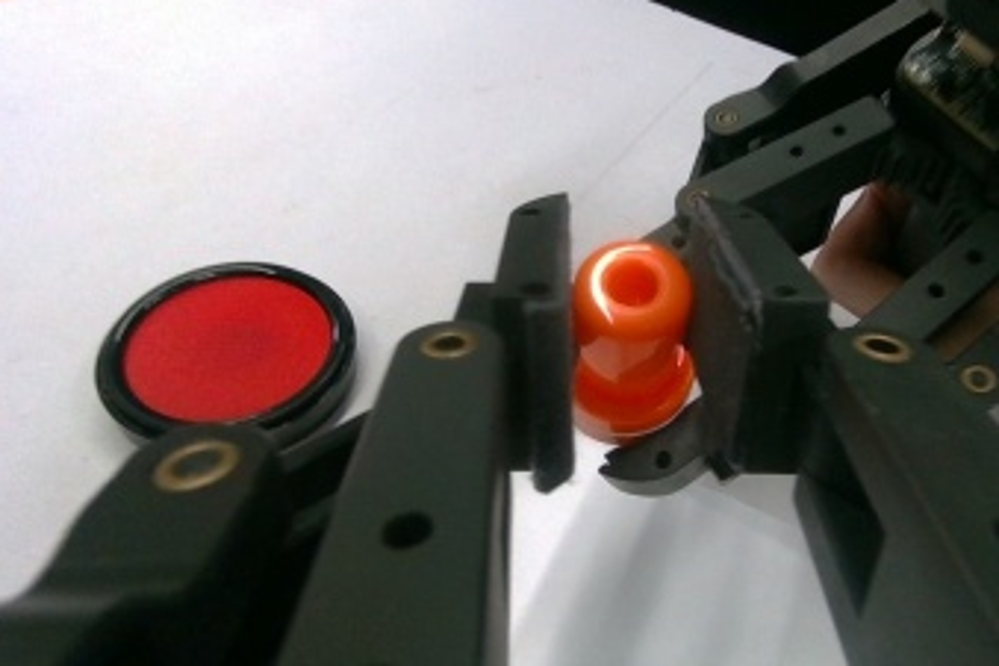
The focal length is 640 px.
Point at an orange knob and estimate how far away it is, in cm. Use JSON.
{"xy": [632, 284], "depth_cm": 10.3}
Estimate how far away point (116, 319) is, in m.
0.186
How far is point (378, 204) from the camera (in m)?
0.261
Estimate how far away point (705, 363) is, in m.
0.095
